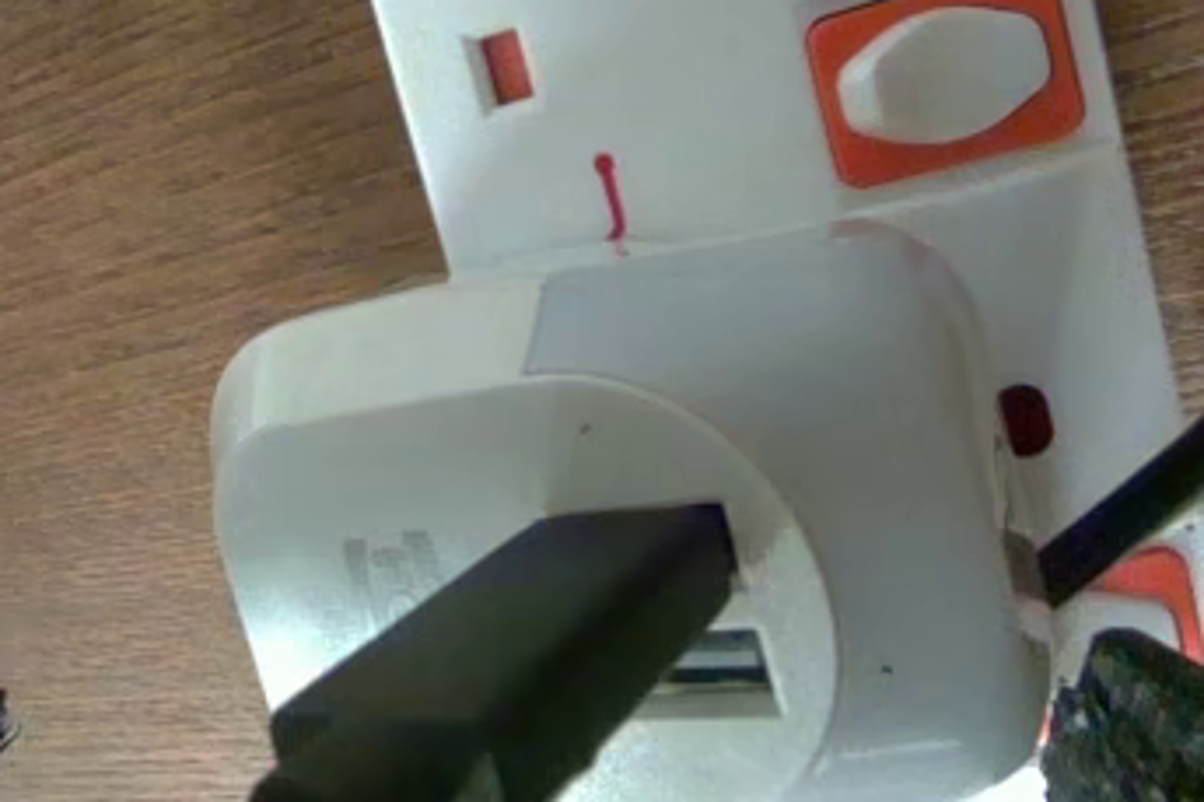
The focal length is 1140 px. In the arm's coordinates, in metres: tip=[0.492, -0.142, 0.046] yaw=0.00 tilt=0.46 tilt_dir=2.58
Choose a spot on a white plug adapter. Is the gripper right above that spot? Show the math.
White plug adapter: at (610, 432)
Where the gripper would land: (698, 465)
Error right in the image ~ 0.010 m, ignoring height (the point only appears left of the landing spot because of the viewpoint)
Error up in the image ~ 0.025 m
Image right, in the arm's axes = (cos(yaw), sin(yaw)) = (cos(0.00), sin(0.00)) = (1.000, 0.000)
Image up, in the arm's axes = (-sin(yaw), cos(yaw)) = (0.000, 1.000)
Move = error right * image right + error up * image up = 0.010 * (1.000, 0.000) + 0.025 * (0.000, 1.000) = (0.010, 0.025) m
Goal = tip + move = (0.492, -0.142) + (0.010, 0.025) = (0.502, -0.117) m
Distance to move = sqrt(0.010**2 + 0.025**2) = 0.027 m
Lined up (within 0.02 m)? 0.027 >= 0.02, so no
